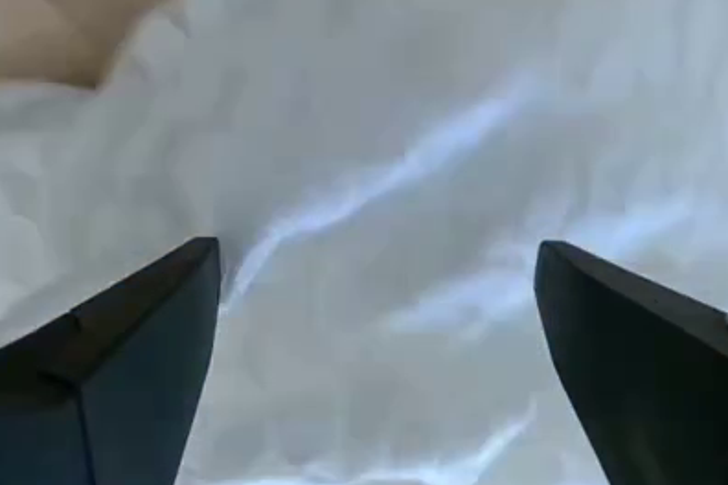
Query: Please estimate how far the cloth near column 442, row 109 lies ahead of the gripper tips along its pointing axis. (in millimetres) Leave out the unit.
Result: 60
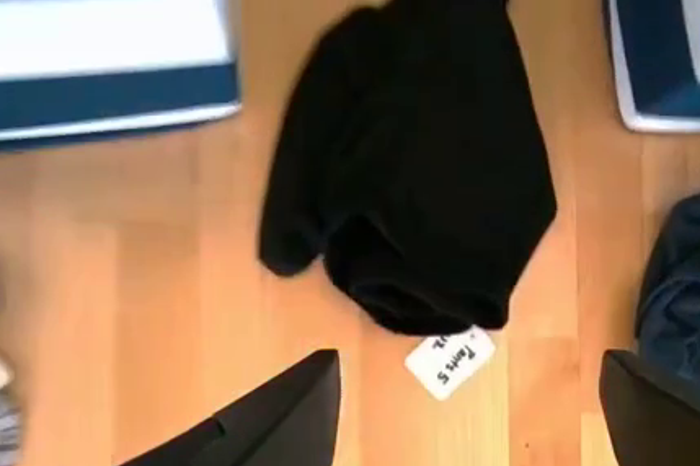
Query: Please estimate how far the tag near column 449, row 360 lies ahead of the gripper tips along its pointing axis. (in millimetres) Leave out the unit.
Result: 208
